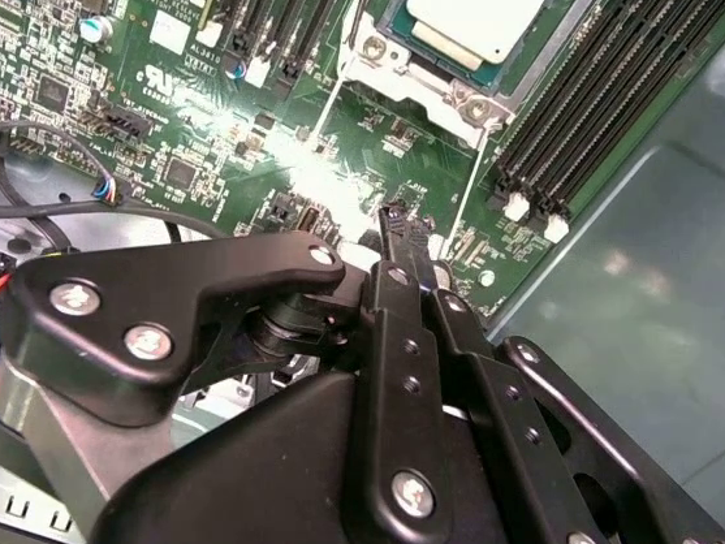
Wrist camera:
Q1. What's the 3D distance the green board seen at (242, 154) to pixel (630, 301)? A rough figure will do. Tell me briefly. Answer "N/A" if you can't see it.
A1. As the crow flies, the green board seen at (242, 154) to pixel (630, 301) is 16 cm.

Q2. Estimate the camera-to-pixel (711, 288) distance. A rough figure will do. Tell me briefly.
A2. In camera coordinates, pixel (711, 288) has a depth of 16 cm.

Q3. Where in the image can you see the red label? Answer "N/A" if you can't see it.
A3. N/A

